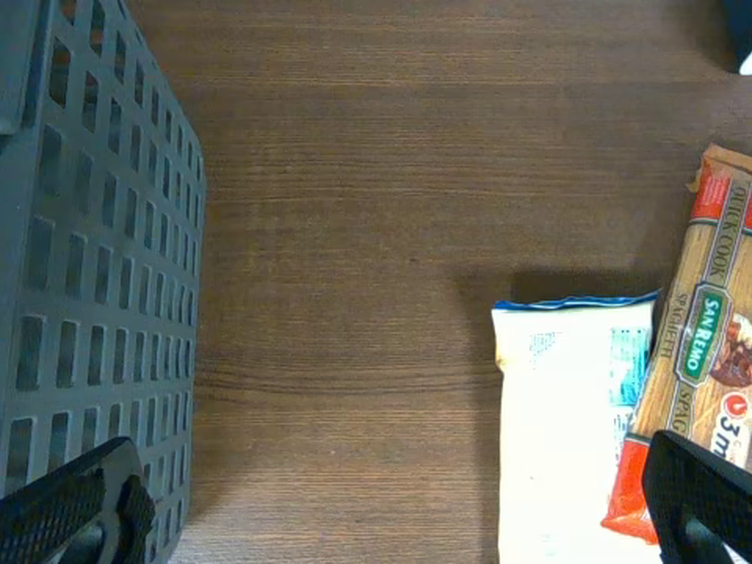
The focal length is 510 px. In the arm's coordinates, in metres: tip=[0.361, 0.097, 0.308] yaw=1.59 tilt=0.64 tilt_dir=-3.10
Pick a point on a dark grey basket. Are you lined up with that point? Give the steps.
Dark grey basket: pixel (52, 193)
Going straight down, the gripper lands at: (402, 400)
Offset right in the image ~ -0.138 m
Offset up in the image ~ 0.086 m
Image right, in the arm's axes = (cos(yaw), sin(yaw)) = (cos(1.59), sin(1.59)) = (-0.019, 1.000)
Image up, in the arm's axes = (-sin(yaw), cos(yaw)) = (-1.000, -0.019)
Move = offset right * image right + offset up * image up = -0.138 * (-0.019, 1.000) + 0.086 * (-1.000, -0.019) = (-0.083, -0.140) m
Target = tip + move = (0.361, 0.097) + (-0.083, -0.140) = (0.278, -0.043) m
Length of the move = sqrt((-0.083)**2 + (-0.140)**2) = 0.163 m
Lined up (within 0.02 m)? 0.163 >= 0.02, so no
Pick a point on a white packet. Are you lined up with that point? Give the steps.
White packet: pixel (571, 342)
Going straight down, the gripper lands at: (402, 400)
Offset right in the image ~ 0.127 m
Offset up in the image ~ 0.045 m
Image right, in the arm's axes = (cos(yaw), sin(yaw)) = (cos(1.59), sin(1.59)) = (-0.019, 1.000)
Image up, in the arm's axes = (-sin(yaw), cos(yaw)) = (-1.000, -0.019)
Move = offset right * image right + offset up * image up = 0.127 * (-0.019, 1.000) + 0.045 * (-1.000, -0.019) = (-0.047, 0.126) m
Target = tip + move = (0.361, 0.097) + (-0.047, 0.126) = (0.314, 0.223) m
Length of the move = sqrt((-0.047)**2 + 0.126**2) = 0.134 m
Lined up (within 0.02 m)? 0.134 >= 0.02, so no
